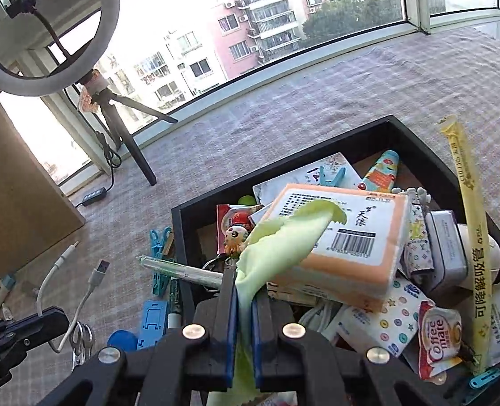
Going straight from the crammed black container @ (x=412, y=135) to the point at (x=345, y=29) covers 16.8 in.
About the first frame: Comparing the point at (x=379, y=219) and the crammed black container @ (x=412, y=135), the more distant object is the crammed black container @ (x=412, y=135).
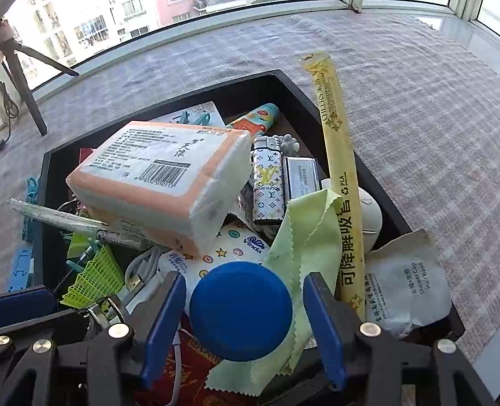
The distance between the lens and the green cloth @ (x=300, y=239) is 6.1 in.
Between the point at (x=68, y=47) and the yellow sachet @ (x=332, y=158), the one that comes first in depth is the yellow sachet @ (x=332, y=158).
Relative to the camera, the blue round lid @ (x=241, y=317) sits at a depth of 4.0 in.
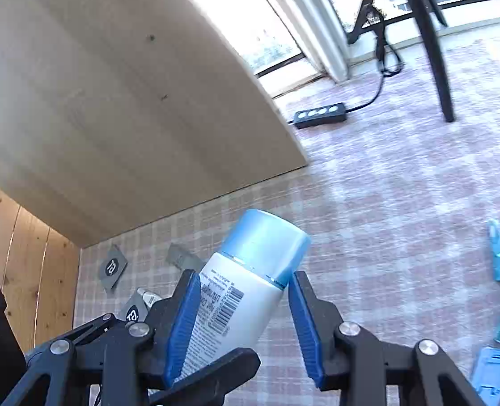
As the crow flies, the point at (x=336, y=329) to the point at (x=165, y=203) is 13.2 in.
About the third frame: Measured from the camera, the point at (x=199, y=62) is 8.4 in away.
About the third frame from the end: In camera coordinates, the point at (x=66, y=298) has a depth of 14.4 in.
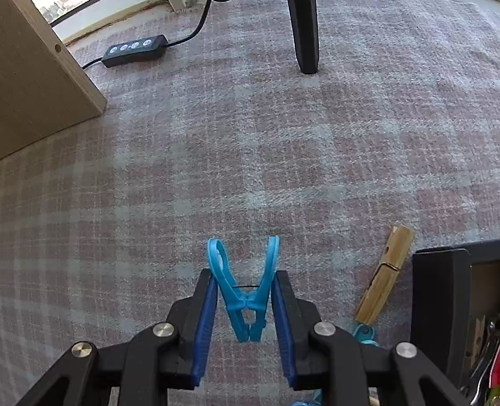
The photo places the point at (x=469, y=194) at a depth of 5.5 in.
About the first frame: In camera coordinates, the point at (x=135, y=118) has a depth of 21.4 in.
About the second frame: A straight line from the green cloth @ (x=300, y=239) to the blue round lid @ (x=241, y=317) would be 2.7 in long.
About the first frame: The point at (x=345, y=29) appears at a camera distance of 21.3 in.
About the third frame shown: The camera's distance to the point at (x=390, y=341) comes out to 7.2 in.
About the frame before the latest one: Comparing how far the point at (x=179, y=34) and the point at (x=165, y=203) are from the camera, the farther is the point at (x=165, y=203).
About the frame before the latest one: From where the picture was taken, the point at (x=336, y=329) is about 3.0 in away.
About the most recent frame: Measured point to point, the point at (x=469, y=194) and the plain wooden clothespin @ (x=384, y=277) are 3.4 in apart.
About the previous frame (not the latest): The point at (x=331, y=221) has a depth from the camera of 10.1 in.
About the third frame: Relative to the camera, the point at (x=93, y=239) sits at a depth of 19.4 in.
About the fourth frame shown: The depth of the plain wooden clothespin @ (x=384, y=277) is 5.2 in.
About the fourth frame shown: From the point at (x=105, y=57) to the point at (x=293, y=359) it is 10.5 in.
